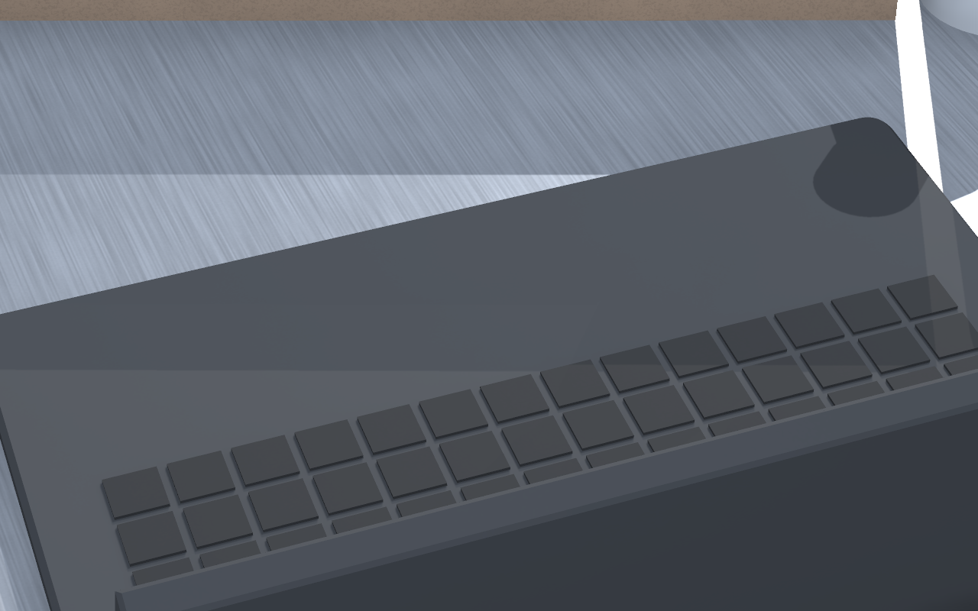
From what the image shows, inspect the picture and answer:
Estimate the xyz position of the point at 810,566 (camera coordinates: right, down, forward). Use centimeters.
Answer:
(7.3, 5.9, 56.9)

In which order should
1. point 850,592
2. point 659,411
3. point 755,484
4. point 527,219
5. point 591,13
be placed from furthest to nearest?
point 591,13
point 527,219
point 659,411
point 850,592
point 755,484

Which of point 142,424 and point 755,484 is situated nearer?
point 755,484

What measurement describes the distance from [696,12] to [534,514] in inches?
18.29

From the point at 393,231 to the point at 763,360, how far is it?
0.424 ft

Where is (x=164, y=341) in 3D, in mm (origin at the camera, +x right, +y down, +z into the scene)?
(-98, 11, 763)

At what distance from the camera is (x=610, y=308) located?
77.1 cm

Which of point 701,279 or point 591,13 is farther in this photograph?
point 591,13

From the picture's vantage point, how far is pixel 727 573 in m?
0.55

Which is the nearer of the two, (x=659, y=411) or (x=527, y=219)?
(x=659, y=411)

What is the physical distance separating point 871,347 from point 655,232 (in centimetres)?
8.4

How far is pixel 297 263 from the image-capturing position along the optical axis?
2.590ft

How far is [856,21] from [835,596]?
352mm

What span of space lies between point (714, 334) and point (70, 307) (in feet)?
0.65

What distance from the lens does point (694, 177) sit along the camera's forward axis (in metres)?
0.82

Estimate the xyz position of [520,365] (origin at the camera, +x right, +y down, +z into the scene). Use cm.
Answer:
(0.9, 1.8, 75.2)

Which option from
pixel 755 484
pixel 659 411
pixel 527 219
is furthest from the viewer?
pixel 527 219

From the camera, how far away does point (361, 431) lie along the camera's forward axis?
0.73m

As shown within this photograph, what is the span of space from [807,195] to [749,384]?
94mm

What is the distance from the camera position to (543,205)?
81.0 centimetres

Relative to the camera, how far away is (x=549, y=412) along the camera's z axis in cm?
73.6

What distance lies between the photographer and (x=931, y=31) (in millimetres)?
902

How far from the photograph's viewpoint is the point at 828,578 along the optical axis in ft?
1.92
